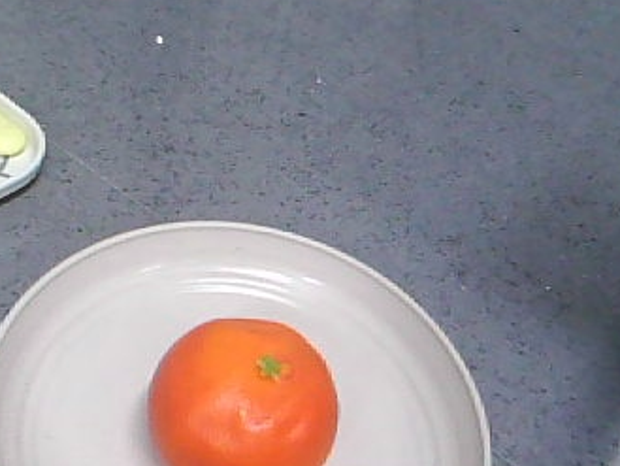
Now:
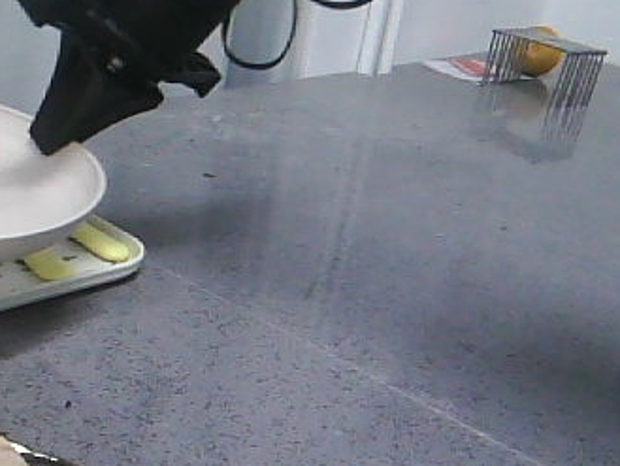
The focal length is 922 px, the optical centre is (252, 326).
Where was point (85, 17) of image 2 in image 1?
out of view
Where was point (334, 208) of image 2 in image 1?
[301, 9]
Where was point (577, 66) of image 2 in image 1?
out of view
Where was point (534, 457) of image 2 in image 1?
out of view
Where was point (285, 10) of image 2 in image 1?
out of view
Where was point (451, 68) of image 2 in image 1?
out of view
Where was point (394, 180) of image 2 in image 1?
out of view
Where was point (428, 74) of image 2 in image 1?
out of view
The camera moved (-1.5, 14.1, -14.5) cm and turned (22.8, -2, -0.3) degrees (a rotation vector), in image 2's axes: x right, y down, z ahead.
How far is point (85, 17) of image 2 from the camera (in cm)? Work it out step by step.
Match in image 1: out of view, so can't triangulate
Depth ~ 47.1 cm
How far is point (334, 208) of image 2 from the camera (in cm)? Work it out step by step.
Match in image 1: (301, 9)
Lens distortion: small
With the camera's turn undone = (301, 9) rotated by (-22.8, 2, 0.3) degrees = (331, 388)
Disparity in y = 388 - 208 = 180 px
Pixels from centre = 388 - 326 = 62 px
Depth = (focal length * move down - pixels from centre * move ahead) / disparity = (922 * 14.1 - 62 * (-14.5)) / 180 = (13000.2 - (-899)) / 180 = 13899.2 / 180 = 77.2 cm
